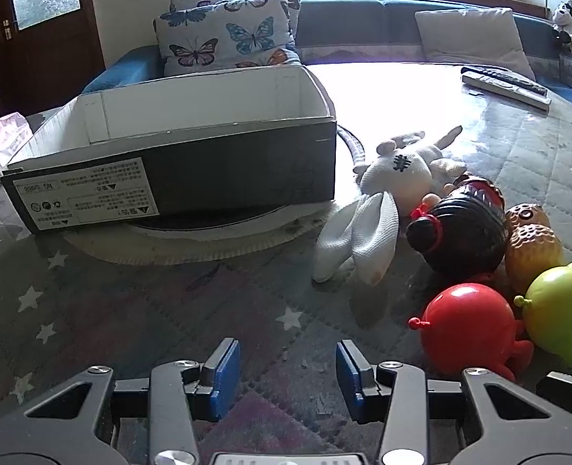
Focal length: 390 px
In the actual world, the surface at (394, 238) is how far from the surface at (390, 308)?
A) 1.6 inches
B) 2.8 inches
A) 1.6 inches

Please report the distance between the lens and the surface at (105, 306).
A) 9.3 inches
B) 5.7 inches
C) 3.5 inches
A) 9.3 inches

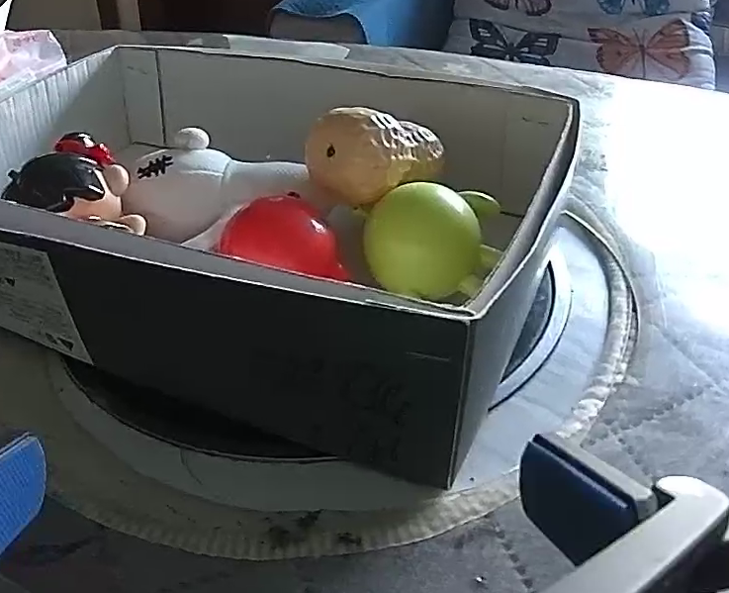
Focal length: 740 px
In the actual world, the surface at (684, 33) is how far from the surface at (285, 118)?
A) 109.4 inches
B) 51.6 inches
B) 51.6 inches

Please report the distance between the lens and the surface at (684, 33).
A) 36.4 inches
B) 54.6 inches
B) 54.6 inches

